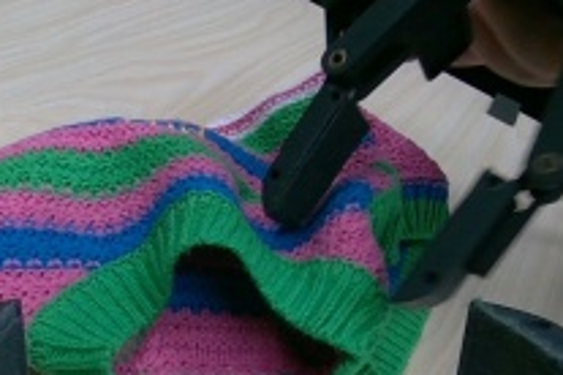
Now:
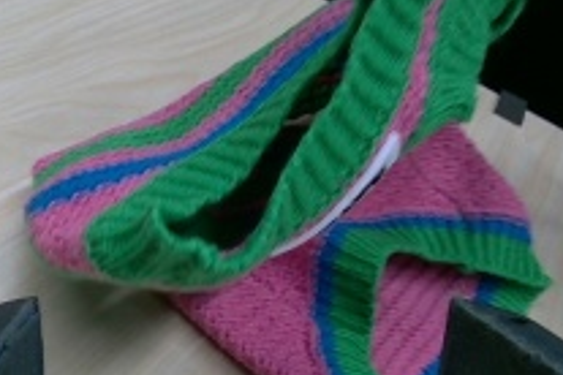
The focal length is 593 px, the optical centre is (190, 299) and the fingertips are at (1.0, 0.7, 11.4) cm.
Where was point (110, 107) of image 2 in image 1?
[120, 100]
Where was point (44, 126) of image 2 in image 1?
[60, 114]
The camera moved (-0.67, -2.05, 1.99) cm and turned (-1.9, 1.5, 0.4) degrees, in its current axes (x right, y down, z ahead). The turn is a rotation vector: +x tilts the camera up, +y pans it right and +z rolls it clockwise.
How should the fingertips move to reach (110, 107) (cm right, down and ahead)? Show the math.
Match in image 1: (120, 100)
Lens distortion: small
Without the rotation = (120, 100) rotated by (1.9, -1.5, -0.4) degrees = (102, 78)
Shift in y = 78 - 107 = -29 px
Pixels from centre = 78 - 299 = -221 px
Depth = (focal length × move down - pixels from centre × move ahead) / shift = (593 × (-2.05) - (-221) × 1.99) / (-29) = (-1215.65 - (-439.79)) / (-29) = -775.86 / (-29) = 26.8 cm
Right of the camera = (x - centre x) × depth / focal length = (110 - 190) × 26.8 / 593 = -3.6 cm
Down from the camera = (y - centre y) × depth / focal length = (107 - 299) × 26.8 / 593 = -8.7 cm
From the fingertips = (right, down, depth) - fingertips = (-3.6, -8.7, 26.8) - (1.0, 0.7, 11.4) = (-4.6, -9.4, 15.4) cm
Is that point where the fingertips would close? no
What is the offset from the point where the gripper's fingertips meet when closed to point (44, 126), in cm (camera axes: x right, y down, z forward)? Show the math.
Match in image 1: (60, 114)
Lens distortion: small
Without the rotation = (60, 114) rotated by (1.9, -1.5, -0.4) degrees = (41, 92)
Shift in y = 92 - 126 = -34 px
Pixels from centre = 92 - 299 = -207 px
Depth = (focal length × move down - pixels from centre × move ahead) / shift = (593 × (-2.05) - (-207) × 1.99) / (-34) = (-1215.65 - (-411.93)) / (-34) = -803.72 / (-34) = 23.6 cm
Right of the camera = (x - centre x) × depth / focal length = (44 - 190) × 23.6 / 593 = -5.8 cm
Down from the camera = (y - centre y) × depth / focal length = (126 - 299) × 23.6 / 593 = -6.9 cm
From the fingertips = (right, down, depth) - fingertips = (-5.8, -6.9, 23.6) - (1.0, 0.7, 11.4) = (-6.8, -7.6, 12.2) cm
Is that point where the fingertips would close? no
